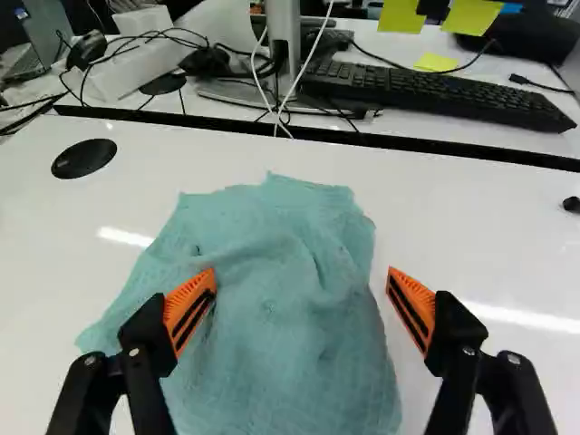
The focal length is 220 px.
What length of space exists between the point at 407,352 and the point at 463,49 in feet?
2.39

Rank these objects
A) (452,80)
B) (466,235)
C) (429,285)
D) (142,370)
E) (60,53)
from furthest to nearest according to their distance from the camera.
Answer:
(60,53) > (452,80) > (466,235) > (429,285) > (142,370)

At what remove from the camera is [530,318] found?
0.19 meters

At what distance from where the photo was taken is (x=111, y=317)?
175 mm

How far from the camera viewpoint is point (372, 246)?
21.5 centimetres

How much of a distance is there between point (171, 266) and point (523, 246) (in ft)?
1.17

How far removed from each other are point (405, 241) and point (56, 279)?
1.163 feet

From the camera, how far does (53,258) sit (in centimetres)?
21.7

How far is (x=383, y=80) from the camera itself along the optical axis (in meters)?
0.36

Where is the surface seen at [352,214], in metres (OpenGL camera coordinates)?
(0.057, 0.013, -0.228)

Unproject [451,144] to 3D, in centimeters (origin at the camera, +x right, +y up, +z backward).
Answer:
(22.9, 12.2, -32.0)

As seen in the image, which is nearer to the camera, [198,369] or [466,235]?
[198,369]

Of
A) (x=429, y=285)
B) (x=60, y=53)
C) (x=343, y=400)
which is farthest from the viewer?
(x=60, y=53)

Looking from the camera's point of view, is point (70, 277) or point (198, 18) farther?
point (198, 18)

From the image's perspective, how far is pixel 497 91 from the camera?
362 mm

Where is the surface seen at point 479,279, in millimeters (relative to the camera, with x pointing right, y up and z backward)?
(176, -52, -207)

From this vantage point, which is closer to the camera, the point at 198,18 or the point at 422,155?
the point at 422,155

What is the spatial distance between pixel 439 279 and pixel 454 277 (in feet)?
0.05

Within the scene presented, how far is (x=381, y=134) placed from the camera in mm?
330

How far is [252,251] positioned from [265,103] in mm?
286

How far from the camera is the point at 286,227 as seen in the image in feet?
0.67

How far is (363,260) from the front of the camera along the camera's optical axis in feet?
0.67

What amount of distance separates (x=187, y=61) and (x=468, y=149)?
521 mm
